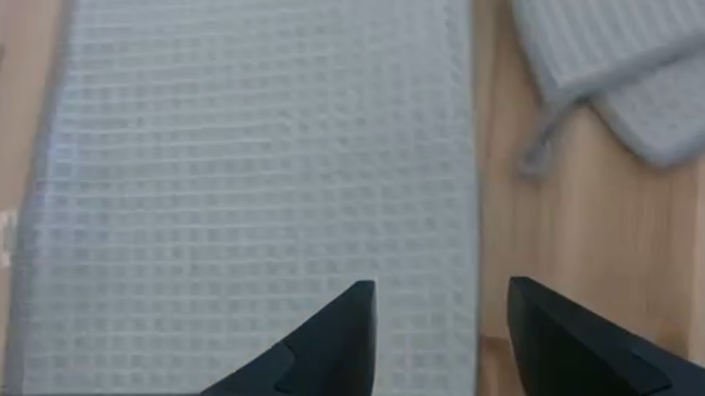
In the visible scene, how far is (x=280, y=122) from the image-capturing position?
0.20m

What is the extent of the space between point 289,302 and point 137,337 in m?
0.06

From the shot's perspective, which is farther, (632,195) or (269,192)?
(269,192)

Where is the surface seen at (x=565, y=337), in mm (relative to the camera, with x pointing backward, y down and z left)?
(-73, 22, -34)

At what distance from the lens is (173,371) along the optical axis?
0.606 feet

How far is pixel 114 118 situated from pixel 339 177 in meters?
0.10

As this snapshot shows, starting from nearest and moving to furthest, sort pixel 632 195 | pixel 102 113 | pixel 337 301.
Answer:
pixel 337 301
pixel 632 195
pixel 102 113

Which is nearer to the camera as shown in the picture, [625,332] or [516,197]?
[625,332]

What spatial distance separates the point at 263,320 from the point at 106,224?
0.253 feet

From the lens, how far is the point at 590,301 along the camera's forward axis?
0.526 feet

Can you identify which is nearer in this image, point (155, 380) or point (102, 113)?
point (155, 380)

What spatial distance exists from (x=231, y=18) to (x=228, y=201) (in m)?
0.08

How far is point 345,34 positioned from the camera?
0.20m

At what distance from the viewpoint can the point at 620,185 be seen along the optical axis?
16.6cm

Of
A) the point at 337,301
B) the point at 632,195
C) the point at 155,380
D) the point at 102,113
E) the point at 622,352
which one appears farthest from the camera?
the point at 102,113

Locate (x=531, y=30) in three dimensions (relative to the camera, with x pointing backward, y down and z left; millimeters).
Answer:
(-182, -64, -69)

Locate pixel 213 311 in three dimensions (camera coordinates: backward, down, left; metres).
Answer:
(-0.186, 0.043, 0.052)

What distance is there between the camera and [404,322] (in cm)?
17.1

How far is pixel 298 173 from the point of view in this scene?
0.624ft

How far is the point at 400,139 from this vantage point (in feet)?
0.61

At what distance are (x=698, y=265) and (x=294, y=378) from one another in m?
0.16

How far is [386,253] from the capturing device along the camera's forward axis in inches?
6.99

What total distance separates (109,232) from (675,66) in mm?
228
